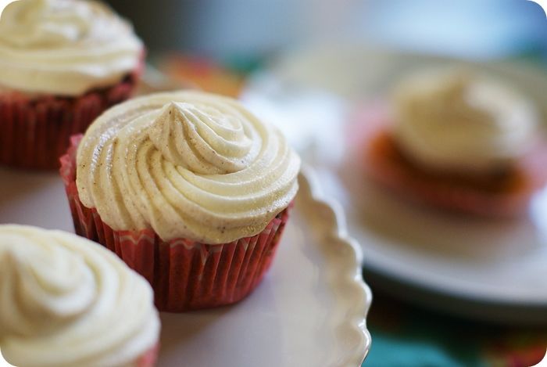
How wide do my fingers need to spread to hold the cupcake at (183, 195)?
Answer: 2.6in
